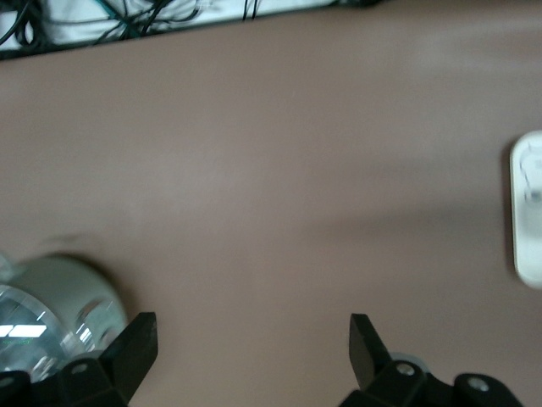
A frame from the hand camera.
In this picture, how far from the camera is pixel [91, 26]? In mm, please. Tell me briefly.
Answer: About 505 mm from the camera.
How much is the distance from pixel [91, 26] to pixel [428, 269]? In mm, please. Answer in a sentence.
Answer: It's about 641 mm.
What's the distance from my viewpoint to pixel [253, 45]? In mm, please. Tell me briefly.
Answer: About 490 mm from the camera.
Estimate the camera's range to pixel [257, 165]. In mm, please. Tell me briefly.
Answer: About 505 mm.
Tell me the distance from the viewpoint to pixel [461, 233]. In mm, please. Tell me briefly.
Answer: 495 mm or so.
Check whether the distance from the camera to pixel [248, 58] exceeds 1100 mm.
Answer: no
